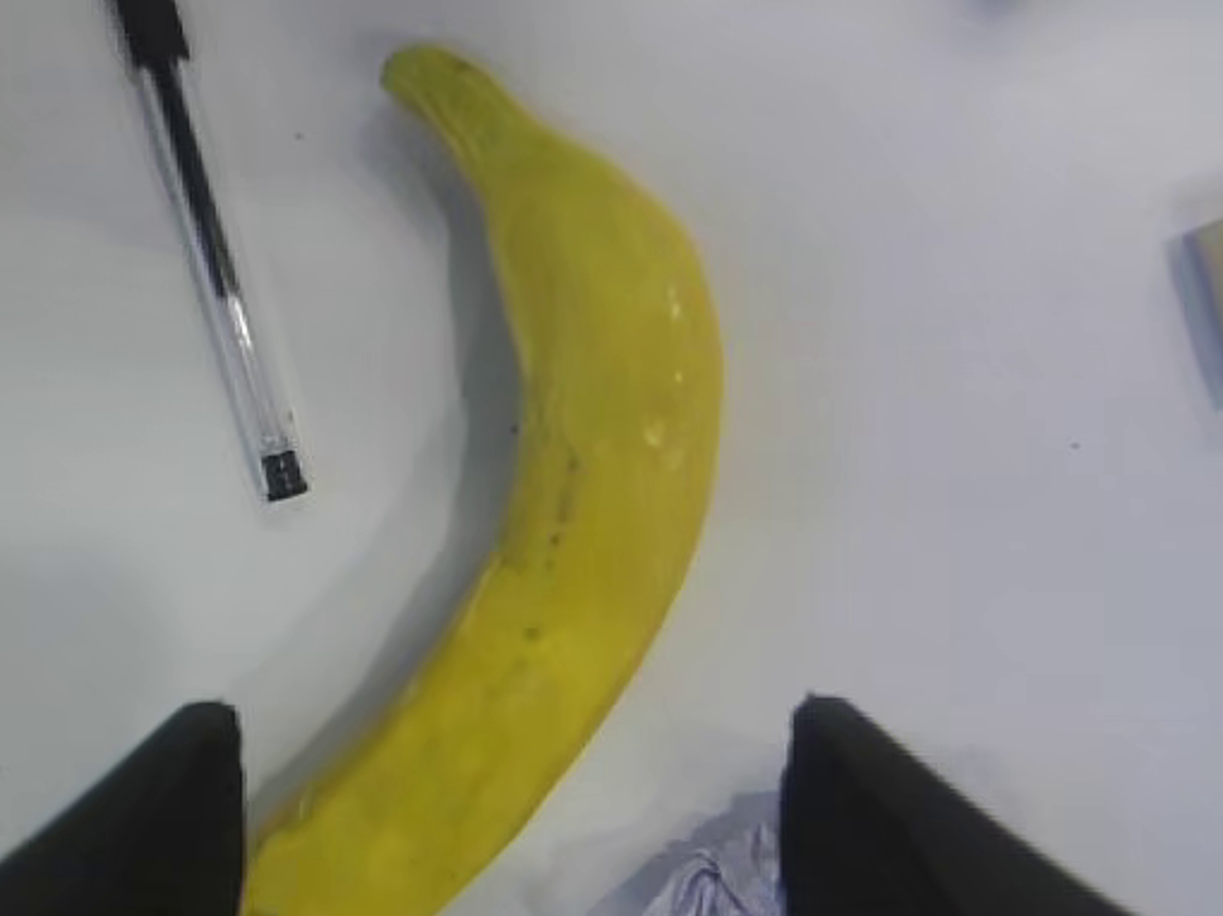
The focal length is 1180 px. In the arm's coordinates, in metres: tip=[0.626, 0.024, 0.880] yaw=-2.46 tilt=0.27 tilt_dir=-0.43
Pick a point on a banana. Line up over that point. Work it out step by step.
Banana: at (610, 308)
Where the gripper would land: (559, 620)
Offset right in the image ≈ 0.006 m
Offset up in the image ≈ 0.049 m
Image right, in the arm's axes = (cos(yaw), sin(yaw)) = (cos(-2.46), sin(-2.46)) = (-0.777, -0.630)
Image up, in the arm's axes = (-sin(yaw), cos(yaw)) = (0.630, -0.777)
Move = offset right × image right + offset up × image up = 0.006 × (-0.777, -0.630) + 0.049 × (0.630, -0.777) = (0.026, -0.042) m
Goal = tip + move = (0.626, 0.024) + (0.026, -0.042) = (0.652, -0.018) m
Distance to move = √(0.026² + (-0.042)²) = 0.049 m
Lined up to begin with (within 0.02 m)? 0.049 ≥ 0.02, so no
